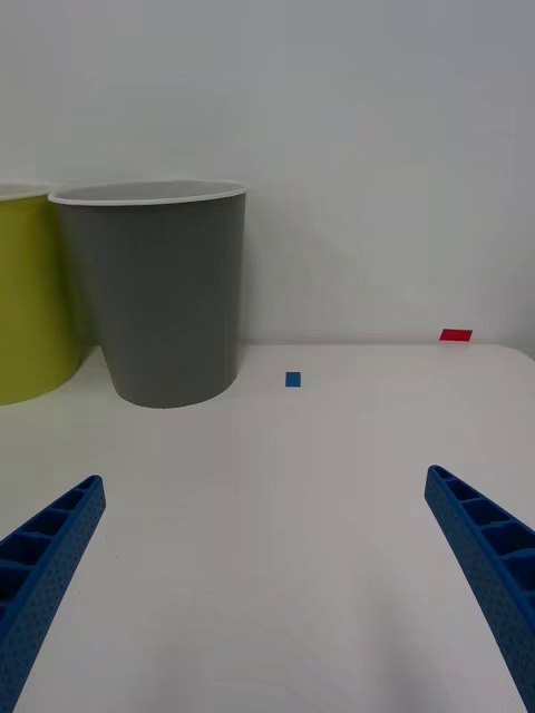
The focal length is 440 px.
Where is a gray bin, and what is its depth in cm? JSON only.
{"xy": [162, 302], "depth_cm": 44.5}
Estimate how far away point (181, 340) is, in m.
0.472
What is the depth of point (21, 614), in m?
0.103
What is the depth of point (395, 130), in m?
0.499
